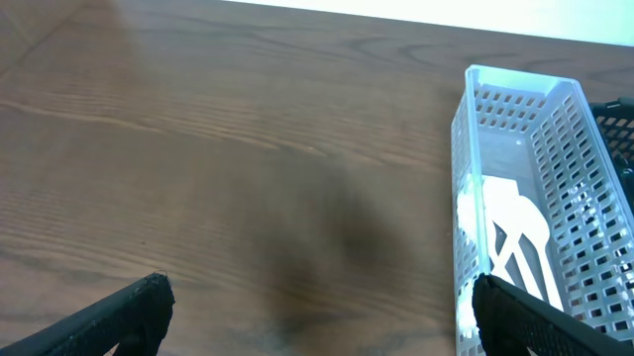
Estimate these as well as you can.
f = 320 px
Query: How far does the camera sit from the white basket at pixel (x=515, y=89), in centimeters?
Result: 38.6 centimeters
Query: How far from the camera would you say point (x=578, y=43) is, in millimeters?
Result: 575 millimeters
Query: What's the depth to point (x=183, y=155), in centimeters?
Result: 40.7 centimeters
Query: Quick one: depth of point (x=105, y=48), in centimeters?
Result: 52.4 centimeters
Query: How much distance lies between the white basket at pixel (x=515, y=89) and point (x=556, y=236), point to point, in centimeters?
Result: 17.7 centimeters
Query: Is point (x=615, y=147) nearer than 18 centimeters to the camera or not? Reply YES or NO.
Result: NO
